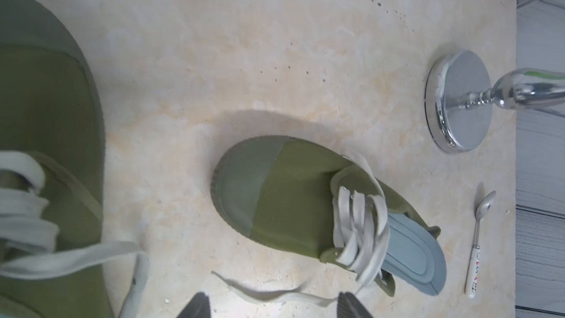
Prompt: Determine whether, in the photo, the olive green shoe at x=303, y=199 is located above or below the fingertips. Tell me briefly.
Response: In the photo, the olive green shoe at x=303, y=199 is above the fingertips.

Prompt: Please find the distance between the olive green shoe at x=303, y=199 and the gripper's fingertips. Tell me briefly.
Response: Approximately 10.8cm.

